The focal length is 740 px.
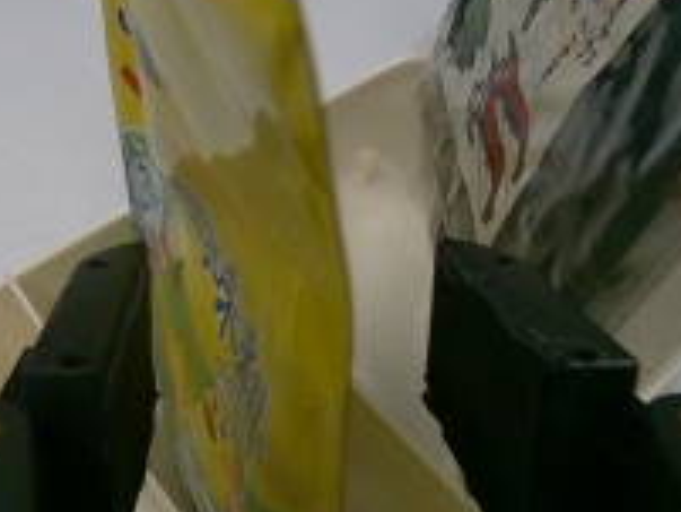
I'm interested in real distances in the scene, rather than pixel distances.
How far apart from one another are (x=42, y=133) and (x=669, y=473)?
1.001 feet

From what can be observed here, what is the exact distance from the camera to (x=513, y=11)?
181mm

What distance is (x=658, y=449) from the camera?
7.0 cm

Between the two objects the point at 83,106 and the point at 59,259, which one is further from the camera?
the point at 83,106

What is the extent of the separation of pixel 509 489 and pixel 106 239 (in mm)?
171

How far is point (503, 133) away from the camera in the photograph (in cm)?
17.8

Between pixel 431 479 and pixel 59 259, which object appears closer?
pixel 431 479

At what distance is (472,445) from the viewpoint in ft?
0.304

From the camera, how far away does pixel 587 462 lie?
0.257 ft

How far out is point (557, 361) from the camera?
0.247ft

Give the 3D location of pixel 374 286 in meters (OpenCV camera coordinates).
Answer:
(0.012, 0.012, 0.286)

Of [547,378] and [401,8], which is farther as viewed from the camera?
[401,8]

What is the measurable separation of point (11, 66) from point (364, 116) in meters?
0.179

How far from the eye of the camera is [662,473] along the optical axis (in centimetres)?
6.9

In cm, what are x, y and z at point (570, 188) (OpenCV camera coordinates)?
(4.2, -1.3, 14.6)

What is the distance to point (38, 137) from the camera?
31.4cm

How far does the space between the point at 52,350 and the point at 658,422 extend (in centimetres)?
5.8
